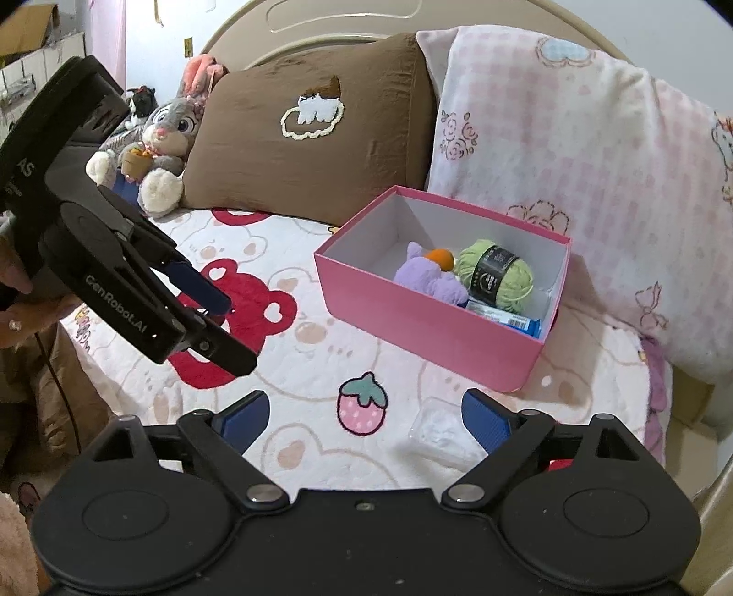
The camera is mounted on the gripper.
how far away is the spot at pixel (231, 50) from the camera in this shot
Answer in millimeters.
653 mm.

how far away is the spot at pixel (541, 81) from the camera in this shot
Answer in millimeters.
312 mm.

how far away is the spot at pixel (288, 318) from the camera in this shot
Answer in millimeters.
480 mm.

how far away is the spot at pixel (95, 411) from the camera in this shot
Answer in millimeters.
337 mm.

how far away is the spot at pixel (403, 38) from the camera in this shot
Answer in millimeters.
398 mm.

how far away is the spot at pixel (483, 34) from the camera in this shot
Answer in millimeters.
324 mm.

